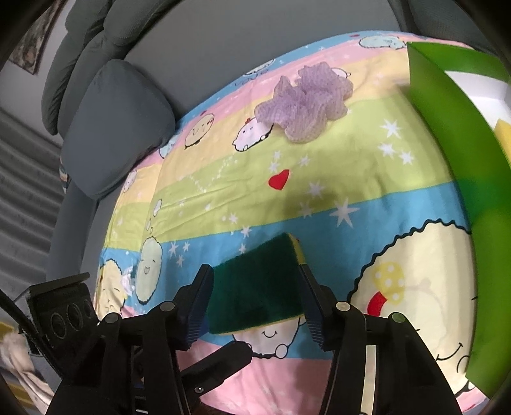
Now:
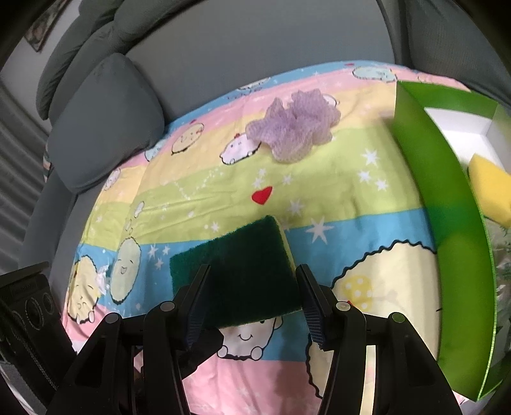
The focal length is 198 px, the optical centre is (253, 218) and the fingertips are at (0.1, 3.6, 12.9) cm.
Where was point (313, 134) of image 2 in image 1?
[326, 108]
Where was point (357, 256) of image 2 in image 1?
[387, 240]
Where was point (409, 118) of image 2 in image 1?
[426, 83]
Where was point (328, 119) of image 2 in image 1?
[340, 91]
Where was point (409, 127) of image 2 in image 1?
[427, 92]
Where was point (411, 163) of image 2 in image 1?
[435, 131]
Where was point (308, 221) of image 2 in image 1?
[331, 204]
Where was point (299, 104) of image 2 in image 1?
[307, 79]
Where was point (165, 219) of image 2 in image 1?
[183, 215]
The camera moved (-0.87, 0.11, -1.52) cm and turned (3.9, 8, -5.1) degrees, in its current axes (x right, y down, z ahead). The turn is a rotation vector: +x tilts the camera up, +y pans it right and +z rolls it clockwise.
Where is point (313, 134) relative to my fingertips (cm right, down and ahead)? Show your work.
In image 1: (326, 108)
Lens distortion: too large to triangulate
Depth by eye ≈ 19.6 cm
Right of the camera ≈ 6.6 cm
Down from the camera ≈ -9.3 cm
Offset = (right, down, depth) - fingertips = (6.6, -9.3, 19.6) - (0.1, 3.6, 12.9) = (6.5, -12.9, 6.7) cm
Would closing now pinch that exact spot? no
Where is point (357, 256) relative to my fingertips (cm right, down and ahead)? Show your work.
In image 1: (387, 240)
Lens distortion: too large to triangulate
Depth by eye ≈ 14.9 cm
Right of the camera ≈ 8.8 cm
Down from the camera ≈ 3.2 cm
Offset = (right, down, depth) - fingertips = (8.8, 3.2, 14.9) - (0.1, 3.6, 12.9) = (8.7, -0.4, 2.0) cm
Would closing now pinch that exact spot? no
